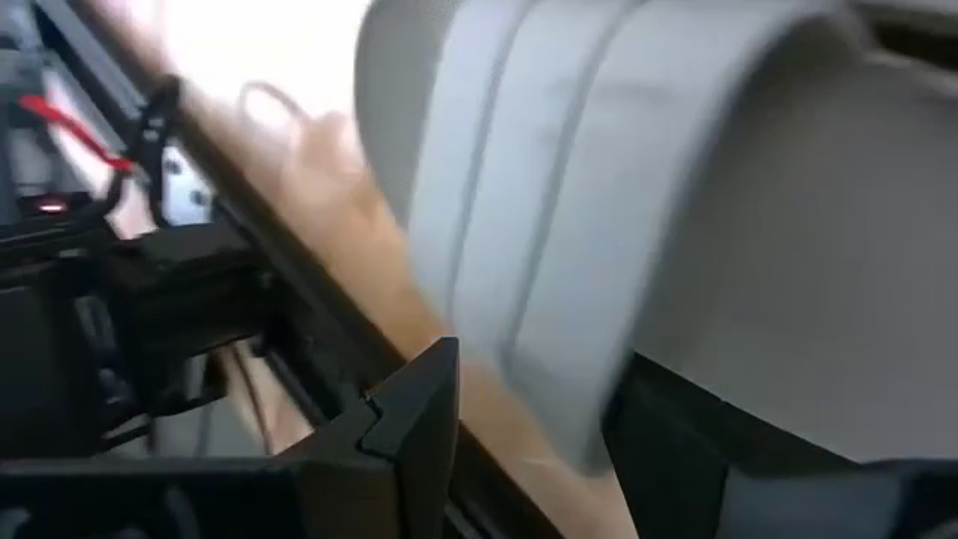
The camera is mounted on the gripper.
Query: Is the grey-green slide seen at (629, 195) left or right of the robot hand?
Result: right
